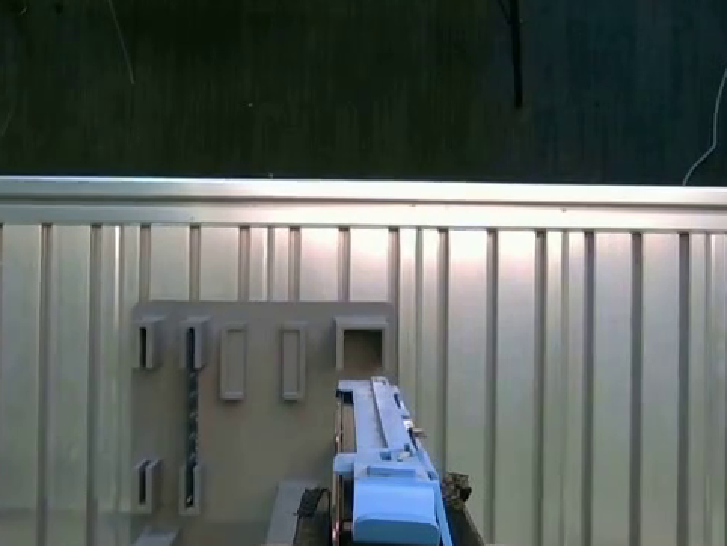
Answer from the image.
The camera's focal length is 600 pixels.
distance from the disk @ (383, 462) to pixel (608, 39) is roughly 1416 mm
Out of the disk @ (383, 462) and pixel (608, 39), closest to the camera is the disk @ (383, 462).
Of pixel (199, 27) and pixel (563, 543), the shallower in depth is pixel (563, 543).
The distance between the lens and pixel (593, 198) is 487 mm.
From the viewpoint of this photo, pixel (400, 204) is 482 mm away.
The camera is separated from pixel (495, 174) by 1311 mm.
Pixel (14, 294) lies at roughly 463 mm from the camera.
